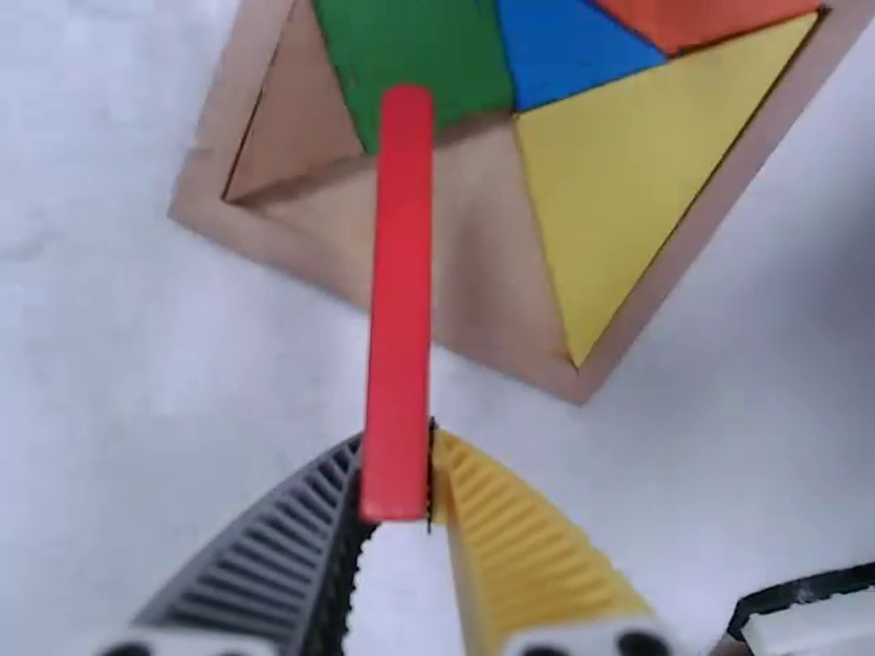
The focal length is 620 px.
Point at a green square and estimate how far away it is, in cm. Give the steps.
Location: (442, 47)
Edge pixels: (340, 78), (499, 33)
Size in the image = √((499 − 340)² + (78 − 33)²) = 165 px
Physical size ≈ 3.6 cm
Depth = focal length × physical size ÷ size in the image = 620 × 3.6 ÷ 165 = 13.5 cm
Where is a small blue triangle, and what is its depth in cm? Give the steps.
Location: (566, 48)
Edge pixels: (507, 56), (632, 32)
Size in the image = √((632 − 507)² + (56 − 32)²) = 127 px
Physical size ≈ 2.8 cm
Depth = focal length × physical size ÷ size in the image = 620 × 2.8 ÷ 127 = 13.7 cm
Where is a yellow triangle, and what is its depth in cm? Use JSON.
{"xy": [621, 156], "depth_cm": 15.1}
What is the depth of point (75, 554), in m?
0.209
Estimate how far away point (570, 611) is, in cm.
8.0
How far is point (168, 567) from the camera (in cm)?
21.4
